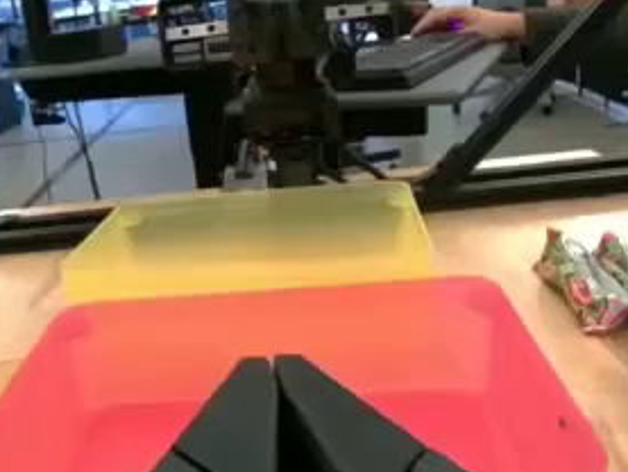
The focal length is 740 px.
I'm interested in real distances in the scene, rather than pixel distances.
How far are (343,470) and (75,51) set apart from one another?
4.132 feet

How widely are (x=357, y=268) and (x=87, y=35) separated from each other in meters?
0.902

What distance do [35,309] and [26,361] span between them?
248 millimetres

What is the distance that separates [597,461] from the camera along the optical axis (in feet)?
0.895

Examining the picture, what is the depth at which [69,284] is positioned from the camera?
1.630 ft

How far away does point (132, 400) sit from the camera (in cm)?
44.1

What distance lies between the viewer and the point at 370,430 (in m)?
0.081

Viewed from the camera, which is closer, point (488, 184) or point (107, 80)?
point (488, 184)

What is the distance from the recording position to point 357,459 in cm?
7.4

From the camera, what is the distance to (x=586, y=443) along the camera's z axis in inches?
11.15

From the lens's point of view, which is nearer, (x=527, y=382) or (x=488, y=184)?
(x=527, y=382)

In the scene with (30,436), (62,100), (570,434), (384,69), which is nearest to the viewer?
(570,434)

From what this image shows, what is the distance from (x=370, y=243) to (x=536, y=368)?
259mm

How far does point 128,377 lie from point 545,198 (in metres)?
0.490

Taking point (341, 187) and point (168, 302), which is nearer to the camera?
point (168, 302)

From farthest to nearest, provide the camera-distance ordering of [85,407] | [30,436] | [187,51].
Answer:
[187,51], [85,407], [30,436]

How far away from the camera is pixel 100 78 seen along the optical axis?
1.181 meters

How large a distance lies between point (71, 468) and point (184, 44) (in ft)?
1.135

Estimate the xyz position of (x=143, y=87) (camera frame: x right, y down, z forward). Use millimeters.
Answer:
(-278, -241, 1169)

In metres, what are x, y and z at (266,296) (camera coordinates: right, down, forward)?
(-0.029, 0.035, 0.430)

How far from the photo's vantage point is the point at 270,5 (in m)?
0.523

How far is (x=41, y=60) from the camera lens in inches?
48.34

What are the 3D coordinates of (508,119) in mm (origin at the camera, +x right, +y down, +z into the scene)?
(187, -115, 762)
